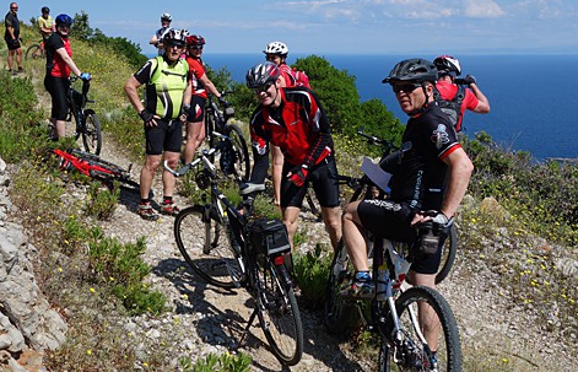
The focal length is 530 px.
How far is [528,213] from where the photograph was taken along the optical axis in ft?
39.6

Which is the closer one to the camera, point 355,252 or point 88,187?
point 355,252

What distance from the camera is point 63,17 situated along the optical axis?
9616mm

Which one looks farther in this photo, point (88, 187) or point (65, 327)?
point (88, 187)

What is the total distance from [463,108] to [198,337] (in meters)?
4.96

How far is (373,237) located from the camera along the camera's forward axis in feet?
16.9

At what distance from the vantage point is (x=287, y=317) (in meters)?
5.67

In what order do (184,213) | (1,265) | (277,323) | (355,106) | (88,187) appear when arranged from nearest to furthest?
(1,265) < (277,323) < (184,213) < (88,187) < (355,106)

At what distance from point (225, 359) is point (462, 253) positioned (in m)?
5.98

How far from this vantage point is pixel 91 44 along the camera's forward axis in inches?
1187

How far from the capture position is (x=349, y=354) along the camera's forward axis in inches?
231

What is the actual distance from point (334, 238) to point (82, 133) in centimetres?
683

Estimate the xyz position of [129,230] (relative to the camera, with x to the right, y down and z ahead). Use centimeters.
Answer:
(-245, 68, 796)

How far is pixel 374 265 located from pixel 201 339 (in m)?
2.01

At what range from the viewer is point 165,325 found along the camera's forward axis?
560 cm

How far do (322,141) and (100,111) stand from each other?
10110mm

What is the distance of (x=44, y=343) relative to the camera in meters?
4.43

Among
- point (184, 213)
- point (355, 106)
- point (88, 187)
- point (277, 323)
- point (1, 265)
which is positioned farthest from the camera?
point (355, 106)

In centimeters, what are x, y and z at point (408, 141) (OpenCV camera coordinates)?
(108, -40, 493)

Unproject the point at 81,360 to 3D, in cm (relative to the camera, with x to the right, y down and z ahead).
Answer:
(-179, 150, 444)

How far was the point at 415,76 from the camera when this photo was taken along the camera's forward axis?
471 cm

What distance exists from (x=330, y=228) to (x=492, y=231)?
176 inches

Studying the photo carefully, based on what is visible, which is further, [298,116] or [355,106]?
[355,106]
